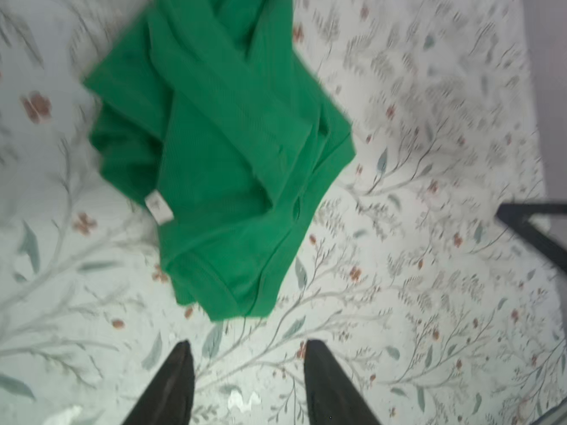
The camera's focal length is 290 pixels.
gripper-frame offset to the green cloth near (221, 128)	left: 2.2 cm, then up: 3.6 cm, then forward: 13.4 cm
